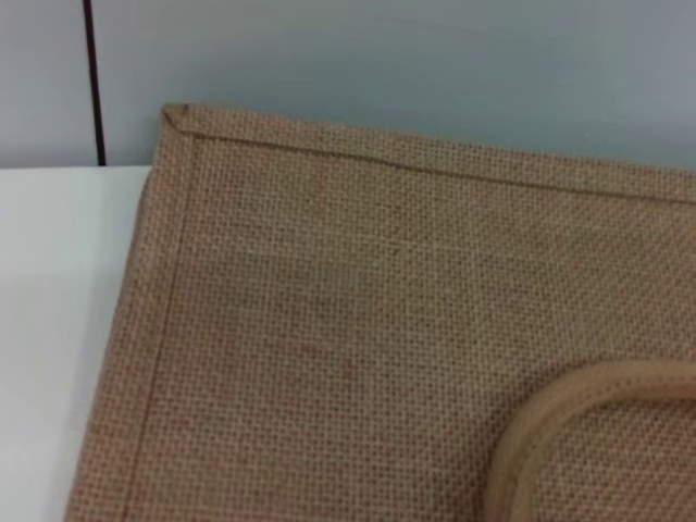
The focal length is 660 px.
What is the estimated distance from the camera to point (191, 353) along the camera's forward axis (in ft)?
0.674

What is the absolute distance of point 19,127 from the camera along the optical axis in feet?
0.827

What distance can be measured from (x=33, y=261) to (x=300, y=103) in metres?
0.115

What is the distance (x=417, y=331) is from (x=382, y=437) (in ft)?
0.123

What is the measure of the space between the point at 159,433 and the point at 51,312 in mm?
60

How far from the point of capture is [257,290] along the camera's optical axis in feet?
0.715

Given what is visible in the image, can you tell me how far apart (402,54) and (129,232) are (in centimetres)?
12.1

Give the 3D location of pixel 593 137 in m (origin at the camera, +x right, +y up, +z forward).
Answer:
(0.108, 0.054, 0.286)

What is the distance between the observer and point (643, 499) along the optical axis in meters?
0.203

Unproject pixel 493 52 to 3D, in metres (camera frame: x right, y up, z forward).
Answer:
(0.059, 0.082, 0.258)

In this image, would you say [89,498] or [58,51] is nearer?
[89,498]

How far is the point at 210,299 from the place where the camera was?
214mm

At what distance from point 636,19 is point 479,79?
0.064 meters

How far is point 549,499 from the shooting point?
0.650 feet

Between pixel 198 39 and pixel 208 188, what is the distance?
55 millimetres

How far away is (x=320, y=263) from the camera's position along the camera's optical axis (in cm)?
22.5

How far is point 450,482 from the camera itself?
0.648ft

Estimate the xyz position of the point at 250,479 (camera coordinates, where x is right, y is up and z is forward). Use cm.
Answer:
(-2.6, -6.1, 19.0)

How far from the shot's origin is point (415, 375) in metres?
0.212
